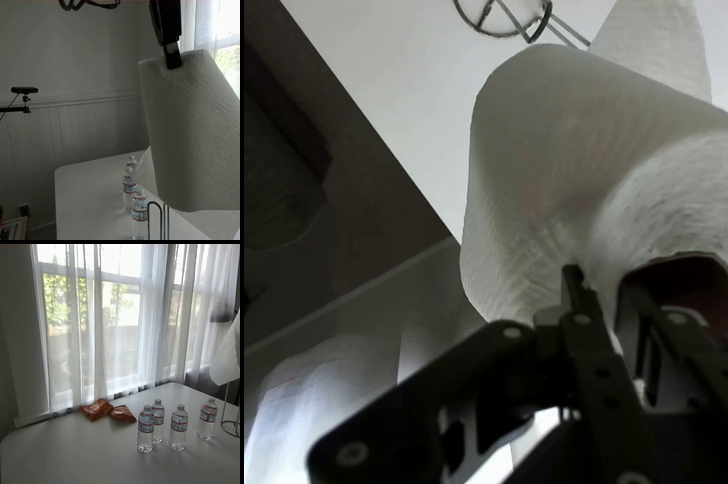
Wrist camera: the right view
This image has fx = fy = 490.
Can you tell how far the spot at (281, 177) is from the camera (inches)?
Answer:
44.0 inches.
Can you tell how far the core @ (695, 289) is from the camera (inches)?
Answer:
6.4 inches.
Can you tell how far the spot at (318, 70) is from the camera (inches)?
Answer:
54.9 inches.
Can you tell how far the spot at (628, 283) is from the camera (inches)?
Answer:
6.0 inches.
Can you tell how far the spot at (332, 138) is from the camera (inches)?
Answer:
59.4 inches.
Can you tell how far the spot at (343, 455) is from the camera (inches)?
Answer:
3.3 inches.
